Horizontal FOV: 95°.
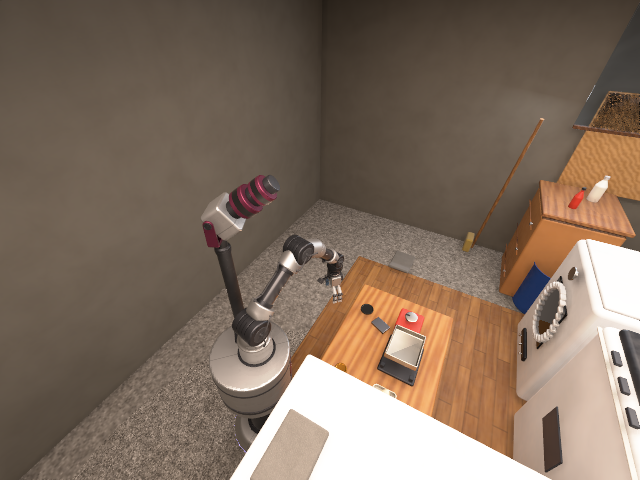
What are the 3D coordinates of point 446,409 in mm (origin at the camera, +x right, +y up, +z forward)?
(891, -1193, 2075)

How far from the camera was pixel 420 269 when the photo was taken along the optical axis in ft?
10.527

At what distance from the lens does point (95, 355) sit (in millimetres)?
1947

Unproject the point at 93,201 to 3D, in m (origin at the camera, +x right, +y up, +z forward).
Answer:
(-1.266, 0.215, 1.647)

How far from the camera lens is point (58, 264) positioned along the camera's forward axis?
5.216 feet

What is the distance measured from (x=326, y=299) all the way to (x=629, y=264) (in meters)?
2.147

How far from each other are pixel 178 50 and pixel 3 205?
124.7 cm

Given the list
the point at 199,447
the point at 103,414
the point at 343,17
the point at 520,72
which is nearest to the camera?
the point at 199,447

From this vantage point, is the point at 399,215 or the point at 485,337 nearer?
the point at 485,337

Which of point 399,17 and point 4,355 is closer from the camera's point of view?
point 4,355

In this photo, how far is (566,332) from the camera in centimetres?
174.0

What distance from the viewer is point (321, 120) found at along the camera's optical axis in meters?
3.636

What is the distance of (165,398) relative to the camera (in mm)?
2130

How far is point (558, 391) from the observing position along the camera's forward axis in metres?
1.590

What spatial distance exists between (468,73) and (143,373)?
3.740 m

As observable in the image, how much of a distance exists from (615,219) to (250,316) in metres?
2.813

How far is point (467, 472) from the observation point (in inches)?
34.12

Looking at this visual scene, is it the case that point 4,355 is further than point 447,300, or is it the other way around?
point 447,300

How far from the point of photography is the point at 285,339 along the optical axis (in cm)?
130.9

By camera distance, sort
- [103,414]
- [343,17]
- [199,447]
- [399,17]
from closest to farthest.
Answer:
[199,447]
[103,414]
[399,17]
[343,17]

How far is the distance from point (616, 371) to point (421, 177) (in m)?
2.536

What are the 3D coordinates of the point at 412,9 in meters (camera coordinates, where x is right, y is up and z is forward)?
(0.824, 2.052, 2.624)

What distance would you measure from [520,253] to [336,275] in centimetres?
203.7
